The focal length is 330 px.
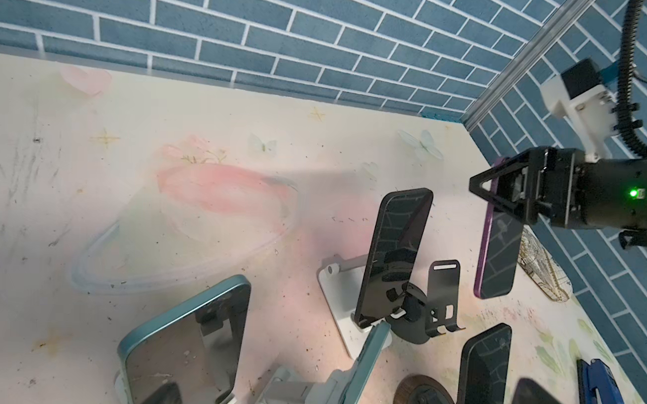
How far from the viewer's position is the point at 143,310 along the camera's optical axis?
33.3 cm

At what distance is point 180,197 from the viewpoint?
1.357ft

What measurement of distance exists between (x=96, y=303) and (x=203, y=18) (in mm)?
378

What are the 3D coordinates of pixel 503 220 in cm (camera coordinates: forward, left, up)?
(32.4, -18.2, -1.8)

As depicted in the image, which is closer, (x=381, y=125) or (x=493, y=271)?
(x=493, y=271)

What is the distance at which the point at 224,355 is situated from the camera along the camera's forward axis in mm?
237

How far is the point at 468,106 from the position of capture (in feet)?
2.896

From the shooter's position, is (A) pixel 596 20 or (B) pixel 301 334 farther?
(A) pixel 596 20

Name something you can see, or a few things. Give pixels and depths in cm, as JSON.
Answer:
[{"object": "empty black stand", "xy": [441, 305], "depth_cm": 40.5}, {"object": "purple phone", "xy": [497, 258], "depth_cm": 32.2}]

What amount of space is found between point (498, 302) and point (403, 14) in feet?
1.643

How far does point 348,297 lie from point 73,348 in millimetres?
276

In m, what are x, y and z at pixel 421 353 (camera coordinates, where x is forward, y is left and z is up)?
(0.435, -0.132, -0.188)

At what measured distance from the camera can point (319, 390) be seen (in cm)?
26.5

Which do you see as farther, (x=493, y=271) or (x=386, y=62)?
(x=386, y=62)

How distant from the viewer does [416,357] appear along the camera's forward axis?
0.429 m

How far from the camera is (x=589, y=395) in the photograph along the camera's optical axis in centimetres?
50.4

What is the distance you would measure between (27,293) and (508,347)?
451 mm

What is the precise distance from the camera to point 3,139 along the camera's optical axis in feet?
1.213
